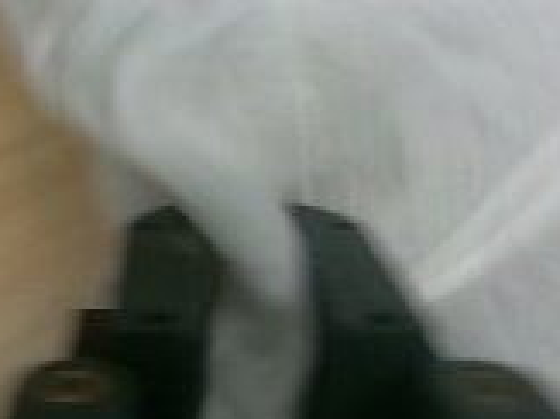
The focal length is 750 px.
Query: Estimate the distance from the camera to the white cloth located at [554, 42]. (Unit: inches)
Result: 5.1 in.
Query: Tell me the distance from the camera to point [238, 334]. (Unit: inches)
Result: 3.7 in.
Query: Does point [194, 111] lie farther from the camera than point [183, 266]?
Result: Yes.
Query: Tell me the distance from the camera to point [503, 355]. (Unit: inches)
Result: 3.9 in.
